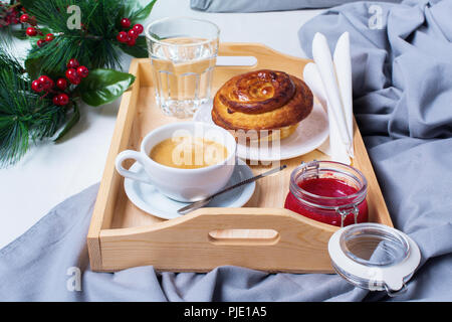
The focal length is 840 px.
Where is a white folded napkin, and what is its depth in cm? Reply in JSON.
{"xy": [333, 94], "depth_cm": 97.8}
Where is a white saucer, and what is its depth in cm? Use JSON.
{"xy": [288, 145], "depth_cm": 96.6}
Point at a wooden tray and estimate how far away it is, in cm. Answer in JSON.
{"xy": [211, 227], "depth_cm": 80.4}
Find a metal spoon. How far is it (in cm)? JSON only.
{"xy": [226, 190], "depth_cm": 86.8}
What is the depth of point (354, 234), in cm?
79.9
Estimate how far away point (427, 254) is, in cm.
79.7
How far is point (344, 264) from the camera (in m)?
0.762
